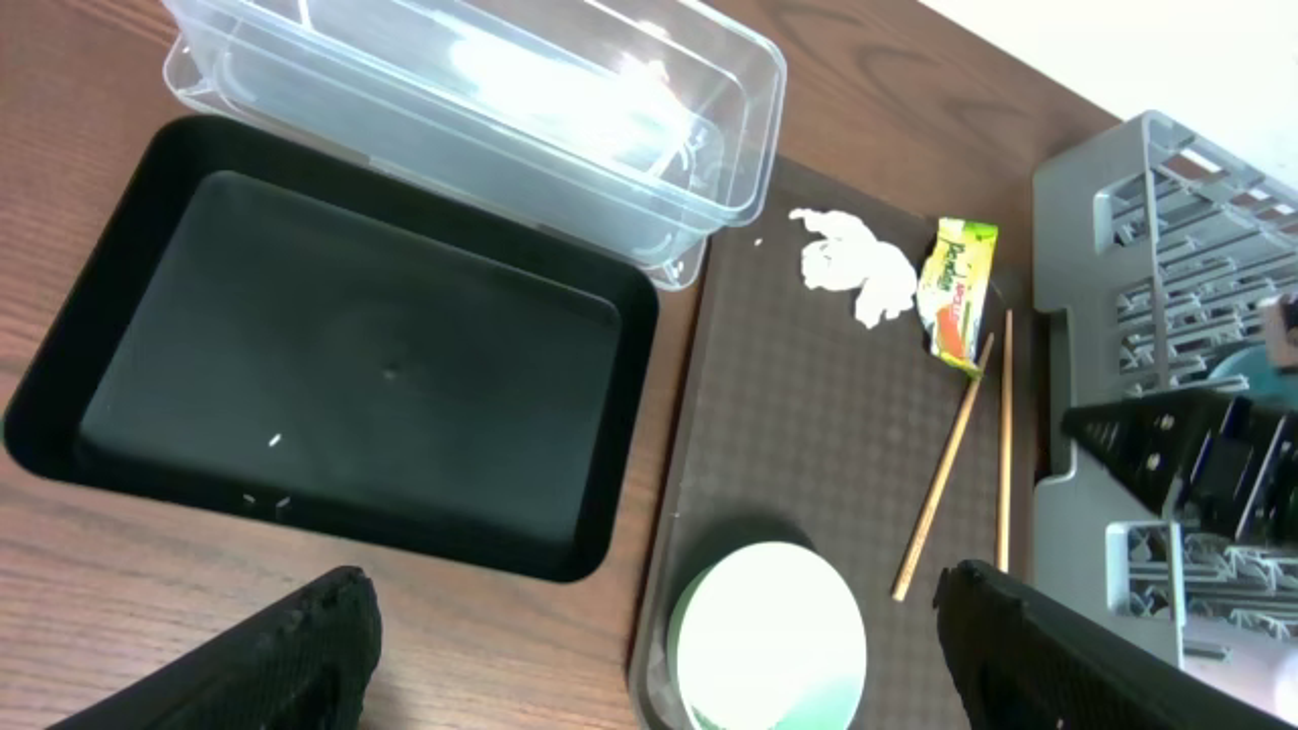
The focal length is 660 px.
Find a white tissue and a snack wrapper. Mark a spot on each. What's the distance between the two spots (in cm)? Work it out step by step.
White tissue: at (848, 260), depth: about 49.5 cm
Snack wrapper: at (958, 266), depth: about 52.1 cm
Difference across the image: about 9.5 cm
Depth difference = 52.1 - 49.5 = 2.6 cm
Straight-line distance = sqrt(difference across the image^2 + depth difference^2) = sqrt(9.5^2 + 2.6^2) = 9.8 cm
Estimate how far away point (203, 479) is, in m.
0.323
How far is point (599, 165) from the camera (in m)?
0.331
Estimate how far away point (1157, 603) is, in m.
0.425
